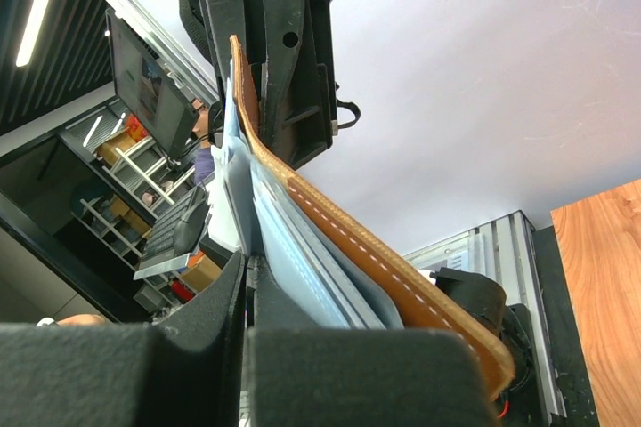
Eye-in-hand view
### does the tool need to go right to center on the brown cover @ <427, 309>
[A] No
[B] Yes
B

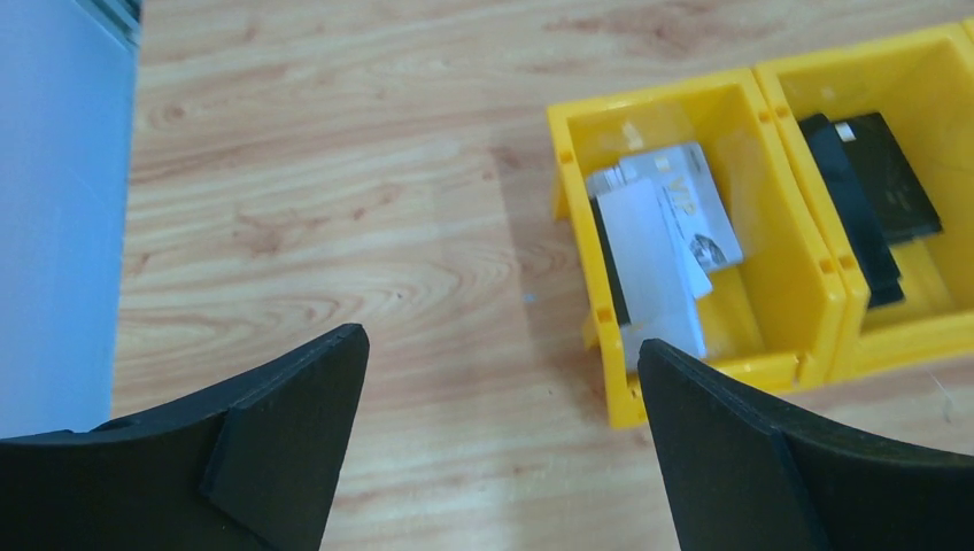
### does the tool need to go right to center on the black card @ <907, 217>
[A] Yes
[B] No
A

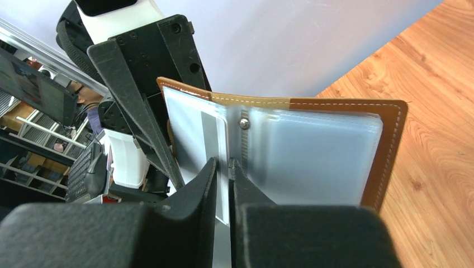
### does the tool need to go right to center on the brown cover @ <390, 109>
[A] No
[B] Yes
B

